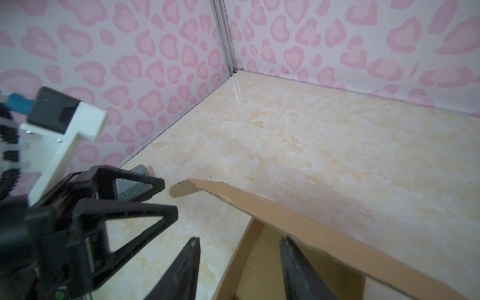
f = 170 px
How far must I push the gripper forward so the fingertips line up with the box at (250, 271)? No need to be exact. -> About 10 cm
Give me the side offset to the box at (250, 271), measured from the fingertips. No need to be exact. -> Right by 2 cm
